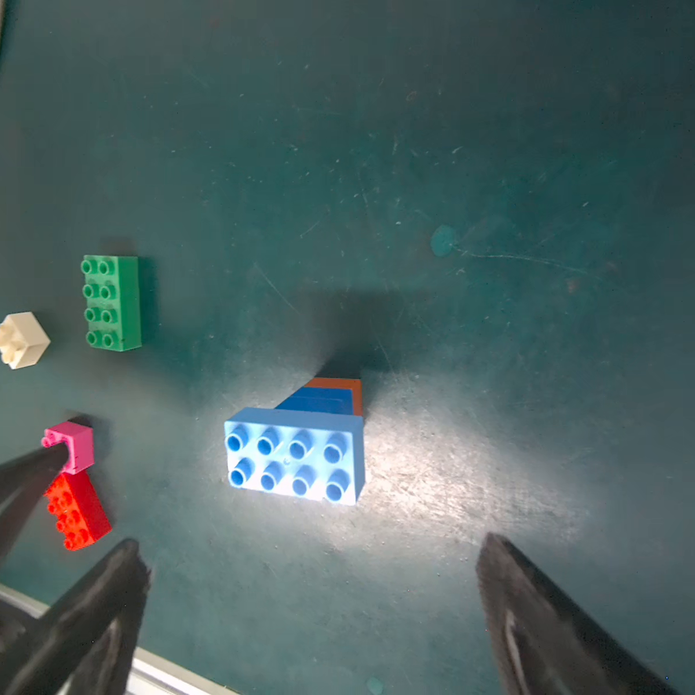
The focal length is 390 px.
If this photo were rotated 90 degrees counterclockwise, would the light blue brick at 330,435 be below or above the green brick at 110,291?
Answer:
above
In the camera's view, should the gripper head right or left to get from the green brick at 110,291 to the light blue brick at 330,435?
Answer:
right
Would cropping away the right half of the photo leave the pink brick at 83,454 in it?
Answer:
yes
